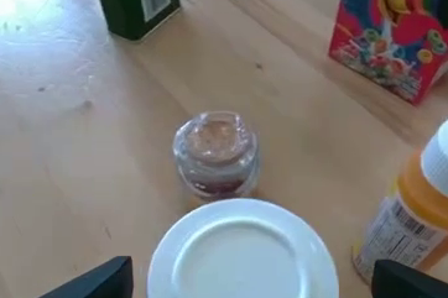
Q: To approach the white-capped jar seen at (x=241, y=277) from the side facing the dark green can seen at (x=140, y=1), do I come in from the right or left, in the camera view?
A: left
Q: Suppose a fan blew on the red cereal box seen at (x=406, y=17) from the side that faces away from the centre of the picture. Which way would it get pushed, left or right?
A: left
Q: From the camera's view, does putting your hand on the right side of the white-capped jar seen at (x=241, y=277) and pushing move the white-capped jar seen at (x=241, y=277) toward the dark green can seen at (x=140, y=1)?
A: yes
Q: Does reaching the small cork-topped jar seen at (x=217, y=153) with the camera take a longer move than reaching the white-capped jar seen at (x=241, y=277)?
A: yes
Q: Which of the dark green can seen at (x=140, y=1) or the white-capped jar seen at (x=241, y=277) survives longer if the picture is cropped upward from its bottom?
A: the dark green can
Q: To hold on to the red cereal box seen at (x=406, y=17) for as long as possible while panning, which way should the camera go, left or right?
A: right
